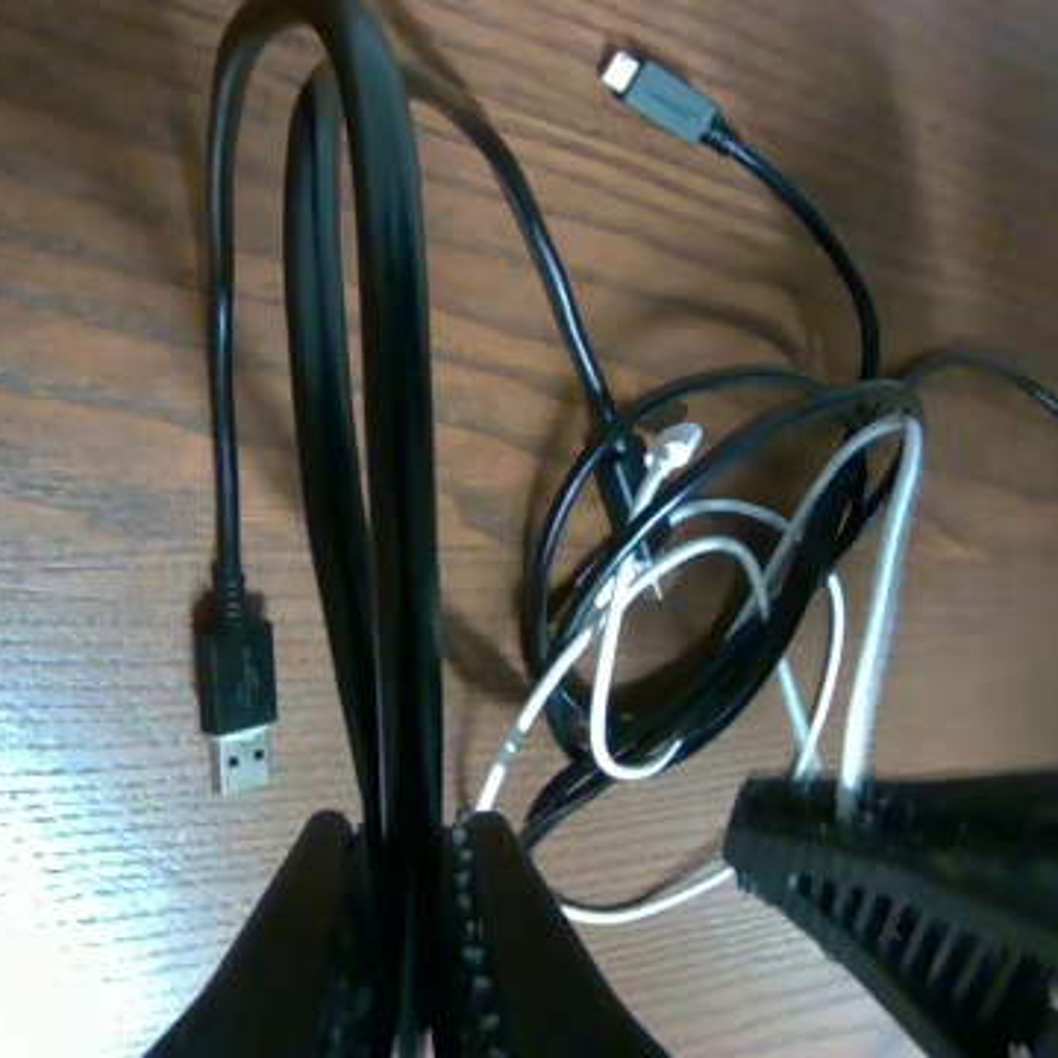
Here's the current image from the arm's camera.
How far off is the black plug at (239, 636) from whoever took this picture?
19.1 centimetres

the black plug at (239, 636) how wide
1.5 centimetres

